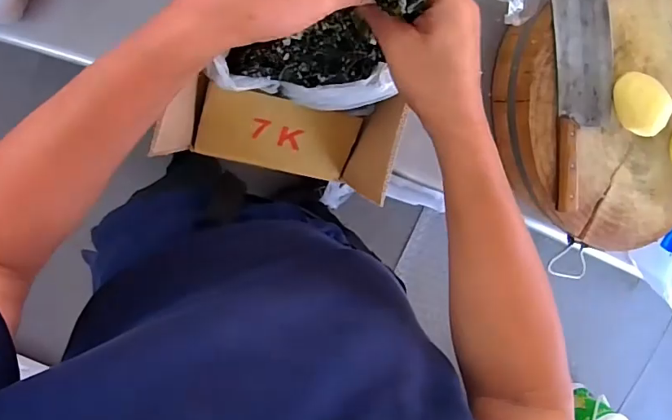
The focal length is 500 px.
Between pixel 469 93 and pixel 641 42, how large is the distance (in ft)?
1.546

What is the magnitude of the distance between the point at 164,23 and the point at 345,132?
0.305 meters

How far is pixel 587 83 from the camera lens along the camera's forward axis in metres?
0.582

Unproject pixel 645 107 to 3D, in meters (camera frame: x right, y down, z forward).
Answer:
(0.406, -0.130, 0.554)

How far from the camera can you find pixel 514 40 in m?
0.626

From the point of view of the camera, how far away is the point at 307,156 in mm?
555

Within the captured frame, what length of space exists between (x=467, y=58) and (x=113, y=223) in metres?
0.413

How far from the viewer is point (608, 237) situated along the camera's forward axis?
664mm

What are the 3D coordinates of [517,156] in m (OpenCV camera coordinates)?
(0.248, -0.071, 0.650)

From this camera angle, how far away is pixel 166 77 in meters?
0.271

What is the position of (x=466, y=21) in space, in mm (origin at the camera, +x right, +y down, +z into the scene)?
(89, -124, 311)

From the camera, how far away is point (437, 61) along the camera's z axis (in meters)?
0.313

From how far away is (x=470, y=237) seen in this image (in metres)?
0.353

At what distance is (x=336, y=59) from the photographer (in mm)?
448

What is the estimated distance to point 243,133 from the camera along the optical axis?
1.720 feet
